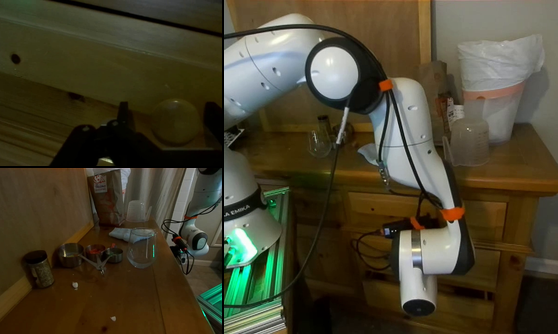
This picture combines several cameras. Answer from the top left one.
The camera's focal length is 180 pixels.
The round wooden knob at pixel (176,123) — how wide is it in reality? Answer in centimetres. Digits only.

4.7

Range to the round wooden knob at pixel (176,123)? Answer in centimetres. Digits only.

16.8

